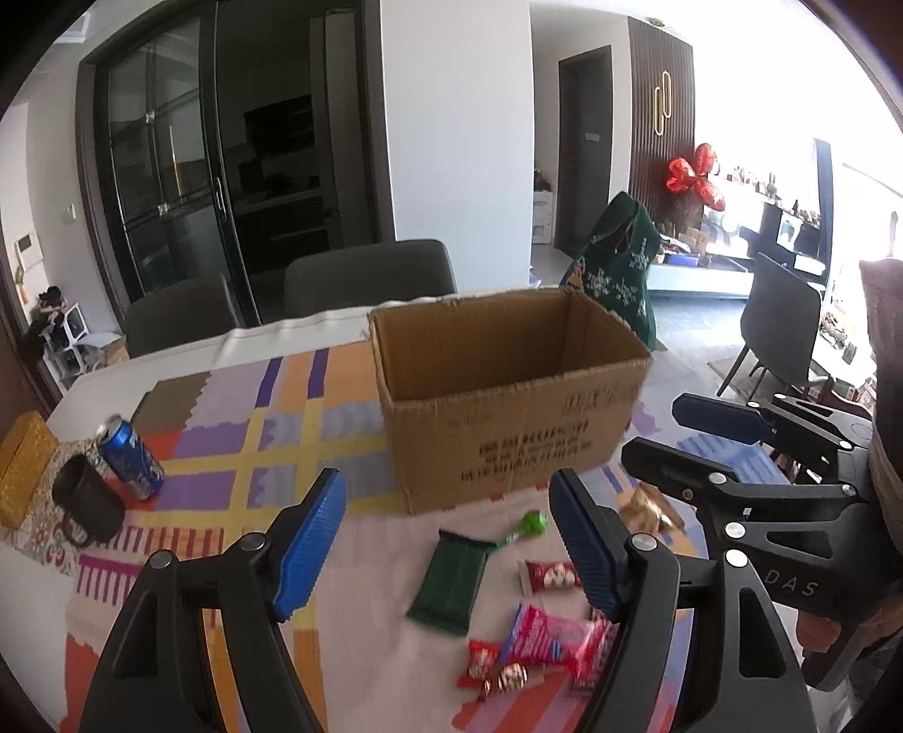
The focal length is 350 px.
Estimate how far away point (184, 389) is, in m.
0.500
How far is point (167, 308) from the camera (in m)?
0.670
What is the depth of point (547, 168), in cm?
306.7
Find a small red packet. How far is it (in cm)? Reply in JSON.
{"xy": [551, 575], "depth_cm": 24.8}
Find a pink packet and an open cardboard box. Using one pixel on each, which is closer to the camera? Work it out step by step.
Pink packet: pixel (556, 637), depth ≈ 19.9 cm
Open cardboard box: pixel (508, 395), depth ≈ 24.0 cm
Depths: 19.9 < 24.0
Closer: pink packet
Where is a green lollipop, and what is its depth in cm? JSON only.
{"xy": [534, 522], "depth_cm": 28.8}
